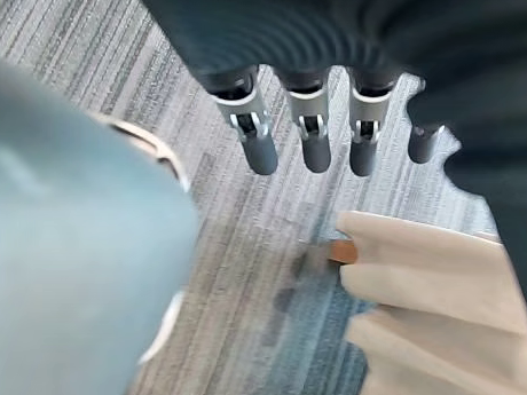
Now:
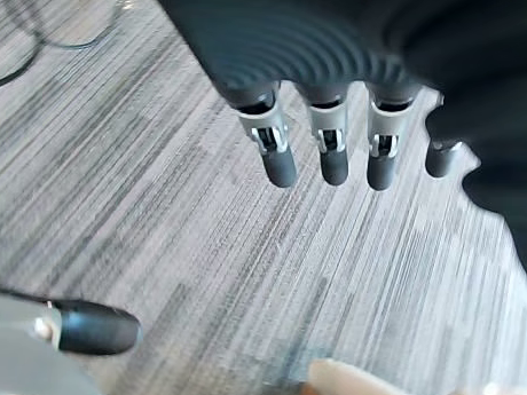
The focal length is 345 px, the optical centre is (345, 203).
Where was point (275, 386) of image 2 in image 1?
[309, 243]
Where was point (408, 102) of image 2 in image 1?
moved
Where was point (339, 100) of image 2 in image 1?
moved
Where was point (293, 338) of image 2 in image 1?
[320, 202]
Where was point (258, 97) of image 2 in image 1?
on the gripper
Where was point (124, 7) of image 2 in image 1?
out of view
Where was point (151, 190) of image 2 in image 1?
[158, 59]
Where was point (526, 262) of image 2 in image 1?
on the gripper
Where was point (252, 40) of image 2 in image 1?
on the gripper
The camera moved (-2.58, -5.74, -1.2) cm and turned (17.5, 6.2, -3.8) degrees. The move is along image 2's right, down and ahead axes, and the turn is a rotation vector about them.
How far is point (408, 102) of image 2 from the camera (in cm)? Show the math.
In image 1: it moved, so can't triangulate
Depth by eye ≈ 13.4 cm
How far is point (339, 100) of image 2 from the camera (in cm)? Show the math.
In image 1: it moved, so can't triangulate
Depth by eye ≈ 14.9 cm
